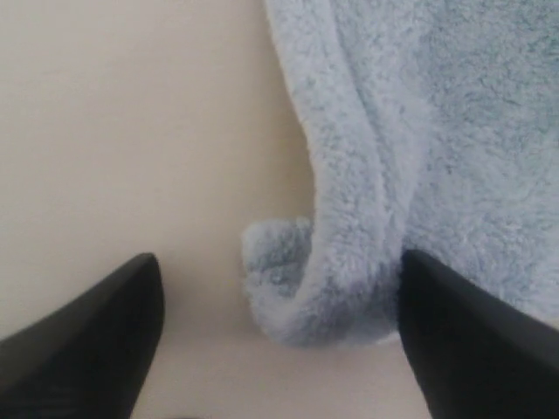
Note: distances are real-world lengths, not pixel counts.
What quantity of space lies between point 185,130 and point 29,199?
0.153 feet

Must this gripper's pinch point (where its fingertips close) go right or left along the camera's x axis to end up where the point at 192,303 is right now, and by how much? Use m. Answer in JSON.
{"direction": "left", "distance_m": 0.026}

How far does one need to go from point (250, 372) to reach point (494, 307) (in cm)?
7.0

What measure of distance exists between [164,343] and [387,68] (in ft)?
0.326

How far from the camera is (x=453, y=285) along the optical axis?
3.74 inches

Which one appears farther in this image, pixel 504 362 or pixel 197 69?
pixel 197 69

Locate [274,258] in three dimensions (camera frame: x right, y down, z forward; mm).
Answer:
(-1, 20, 123)

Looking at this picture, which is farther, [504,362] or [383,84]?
[383,84]

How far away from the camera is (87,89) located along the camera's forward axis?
0.406 ft

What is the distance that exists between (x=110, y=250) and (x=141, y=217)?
0.040 ft

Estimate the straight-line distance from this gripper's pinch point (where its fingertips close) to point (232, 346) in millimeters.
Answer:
20

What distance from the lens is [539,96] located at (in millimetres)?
127

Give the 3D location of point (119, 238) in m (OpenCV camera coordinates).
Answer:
(-0.045, 0.014, 0.122)

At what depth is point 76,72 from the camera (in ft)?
0.405

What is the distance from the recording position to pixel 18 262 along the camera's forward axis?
4.66 inches

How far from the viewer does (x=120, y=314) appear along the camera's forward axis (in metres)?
0.091

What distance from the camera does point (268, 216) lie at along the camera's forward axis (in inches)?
5.01

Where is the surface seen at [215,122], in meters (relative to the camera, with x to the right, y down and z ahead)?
(-0.018, -0.020, 0.127)

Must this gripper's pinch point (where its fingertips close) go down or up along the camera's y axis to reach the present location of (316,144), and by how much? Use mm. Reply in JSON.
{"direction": "up", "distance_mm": 44}

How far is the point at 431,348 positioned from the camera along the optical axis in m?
0.099

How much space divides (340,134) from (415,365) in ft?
0.200

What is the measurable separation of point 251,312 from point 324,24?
82 mm

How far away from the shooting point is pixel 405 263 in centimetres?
11.3

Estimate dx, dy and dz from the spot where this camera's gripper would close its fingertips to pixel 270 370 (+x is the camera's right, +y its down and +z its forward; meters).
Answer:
(-0.004, 0.020, 0.005)
